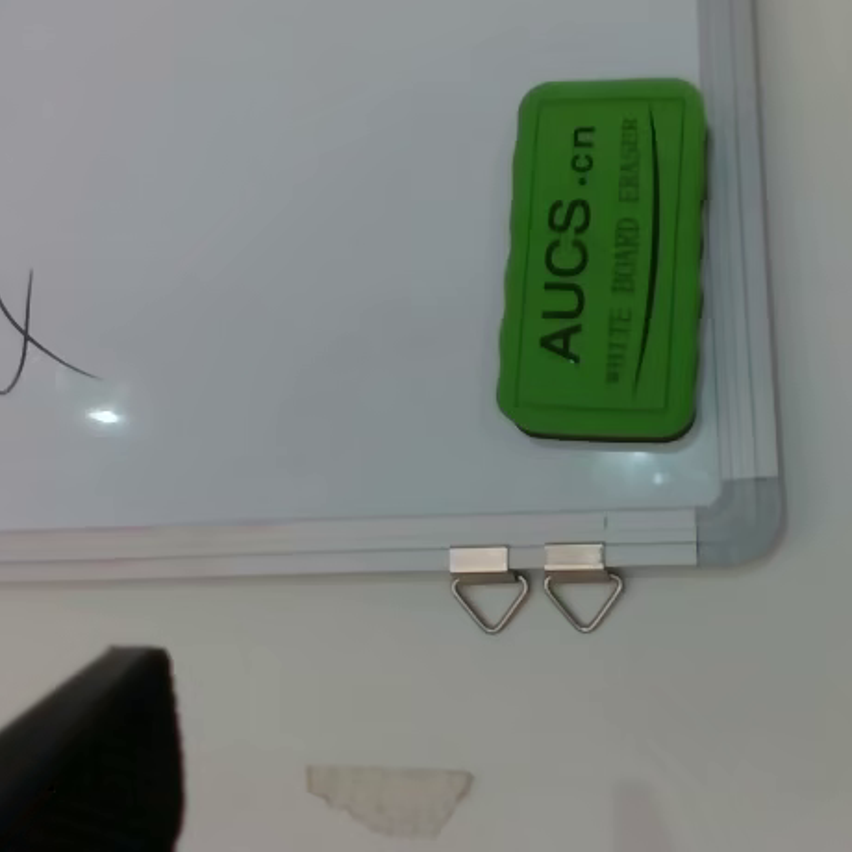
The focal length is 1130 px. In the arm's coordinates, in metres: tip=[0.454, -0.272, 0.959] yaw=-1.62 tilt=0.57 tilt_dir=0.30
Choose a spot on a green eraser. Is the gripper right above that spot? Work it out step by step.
Green eraser: pixel (604, 262)
Where the gripper would land: (675, 611)
Error right in the picture ≈ -0.017 m
Error up in the picture ≈ 0.101 m
Picture right, in the arm's axes = (cos(yaw), sin(yaw)) = (cos(-1.62), sin(-1.62)) = (-0.049, -0.999)
Picture up, in the arm's axes = (-sin(yaw), cos(yaw)) = (0.999, -0.049)
Move = error right · picture right + error up · picture up = -0.017 · (-0.049, -0.999) + 0.101 · (0.999, -0.049) = (0.102, 0.012) m
New position = tip + move = (0.454, -0.272) + (0.102, 0.012) = (0.556, -0.260) m
Distance to move = √(0.102² + 0.012²) = 0.103 m
Lined up (within 0.02 m)? 0.103 ≥ 0.02, so no
